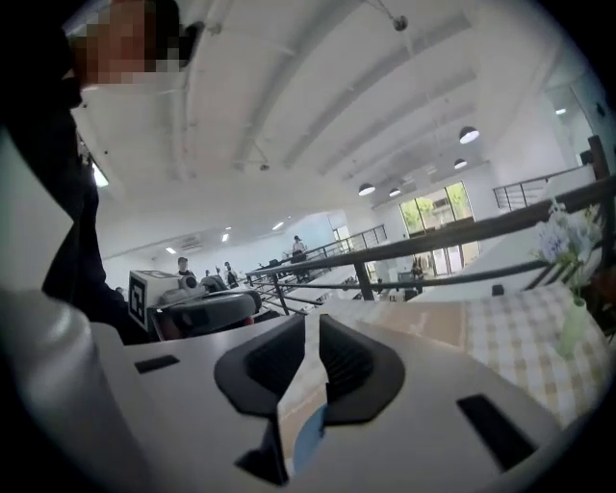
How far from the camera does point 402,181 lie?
5461 mm

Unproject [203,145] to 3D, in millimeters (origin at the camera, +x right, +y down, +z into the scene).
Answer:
(-2104, -1944, 2135)

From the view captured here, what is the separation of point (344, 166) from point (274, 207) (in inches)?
118.08

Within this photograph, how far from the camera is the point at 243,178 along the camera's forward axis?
11.175 feet

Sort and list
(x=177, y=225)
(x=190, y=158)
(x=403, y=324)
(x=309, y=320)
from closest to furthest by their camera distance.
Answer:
1. (x=403, y=324)
2. (x=309, y=320)
3. (x=190, y=158)
4. (x=177, y=225)

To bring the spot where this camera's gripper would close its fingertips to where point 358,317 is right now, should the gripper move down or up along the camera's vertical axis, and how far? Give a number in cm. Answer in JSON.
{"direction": "down", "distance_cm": 29.6}

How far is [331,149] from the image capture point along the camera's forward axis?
3.873 m

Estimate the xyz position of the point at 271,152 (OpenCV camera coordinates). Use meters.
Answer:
(-1.006, -2.386, 3.321)

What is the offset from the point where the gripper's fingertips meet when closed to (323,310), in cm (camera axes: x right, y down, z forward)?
(8.6, 34.6, 73.0)

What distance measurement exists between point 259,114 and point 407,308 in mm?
3324

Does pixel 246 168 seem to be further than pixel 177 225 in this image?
Yes

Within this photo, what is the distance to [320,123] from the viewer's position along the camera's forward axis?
2.753 m

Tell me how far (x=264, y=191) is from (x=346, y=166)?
3119 mm

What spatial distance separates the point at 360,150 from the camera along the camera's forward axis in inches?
157.95

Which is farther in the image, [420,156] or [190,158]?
[420,156]

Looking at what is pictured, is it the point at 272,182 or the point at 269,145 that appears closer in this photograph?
the point at 269,145

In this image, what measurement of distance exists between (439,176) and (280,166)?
6.033 meters

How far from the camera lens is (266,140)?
2.821 m

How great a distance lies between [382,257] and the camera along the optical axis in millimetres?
757

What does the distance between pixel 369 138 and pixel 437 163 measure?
3439 millimetres

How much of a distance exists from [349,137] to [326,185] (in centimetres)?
194.5

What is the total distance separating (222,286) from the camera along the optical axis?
4.499 feet

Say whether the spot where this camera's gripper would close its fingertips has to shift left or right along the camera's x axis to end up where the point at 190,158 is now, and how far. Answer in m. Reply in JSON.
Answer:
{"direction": "left", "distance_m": 2.341}

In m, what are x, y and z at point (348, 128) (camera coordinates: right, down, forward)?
(0.995, -3.049, 3.145)

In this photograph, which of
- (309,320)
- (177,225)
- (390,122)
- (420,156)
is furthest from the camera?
(420,156)

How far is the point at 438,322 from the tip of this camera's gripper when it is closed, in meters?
0.580

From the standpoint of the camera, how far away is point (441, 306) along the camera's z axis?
443mm
